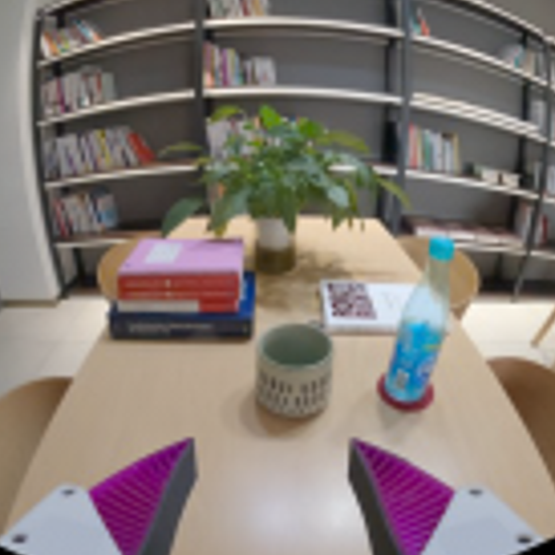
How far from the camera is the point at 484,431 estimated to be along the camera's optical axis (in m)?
0.389

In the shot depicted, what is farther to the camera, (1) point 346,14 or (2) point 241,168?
(1) point 346,14

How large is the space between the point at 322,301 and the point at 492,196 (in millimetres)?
2210

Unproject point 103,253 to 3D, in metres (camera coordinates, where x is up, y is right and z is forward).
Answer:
(0.199, -1.273, 2.378)

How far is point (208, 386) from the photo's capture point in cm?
48.1

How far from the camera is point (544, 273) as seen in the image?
243.5 cm

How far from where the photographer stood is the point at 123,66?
5.794 ft

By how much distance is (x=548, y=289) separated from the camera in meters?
2.302

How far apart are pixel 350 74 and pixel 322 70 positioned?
172mm

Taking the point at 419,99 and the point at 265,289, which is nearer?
the point at 265,289

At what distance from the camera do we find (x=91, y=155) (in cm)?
186.3

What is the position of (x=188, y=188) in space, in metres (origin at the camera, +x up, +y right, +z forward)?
(0.579, -0.565, 2.175)

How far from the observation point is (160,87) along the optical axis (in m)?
1.847

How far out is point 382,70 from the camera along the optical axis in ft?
5.981

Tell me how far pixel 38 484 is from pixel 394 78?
7.669ft

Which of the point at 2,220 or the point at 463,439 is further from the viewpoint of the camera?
the point at 2,220

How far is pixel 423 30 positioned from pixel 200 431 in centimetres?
217.6

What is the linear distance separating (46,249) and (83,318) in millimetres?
553

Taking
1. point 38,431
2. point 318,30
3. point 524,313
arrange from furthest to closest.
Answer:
point 524,313, point 318,30, point 38,431

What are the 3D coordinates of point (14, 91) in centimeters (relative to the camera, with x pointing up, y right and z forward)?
(117.5, -155.6, 142.1)

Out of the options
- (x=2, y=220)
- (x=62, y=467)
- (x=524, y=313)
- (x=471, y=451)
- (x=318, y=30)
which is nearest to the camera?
(x=62, y=467)

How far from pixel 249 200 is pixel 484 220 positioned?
2.277 metres

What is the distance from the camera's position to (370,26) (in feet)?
4.748
